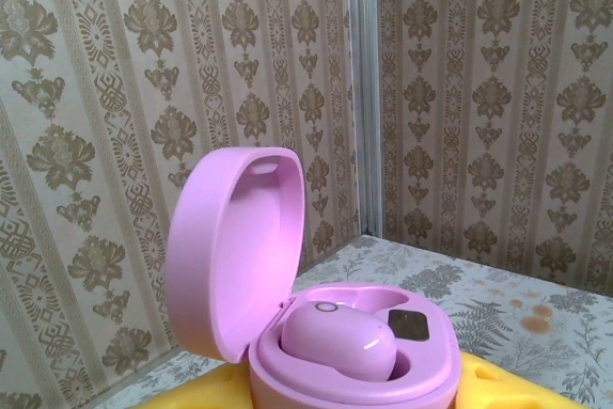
Taking error as where the robot ended minus where it should be, in image x increasing rightward: if it should be at the pink earbud at (340, 337) but ended at the lid, is the error positive or negative? negative
Once the image is turned upside down by a half-turn rotation, is the pink earbud at (340, 337) on the right or left of the lid? left
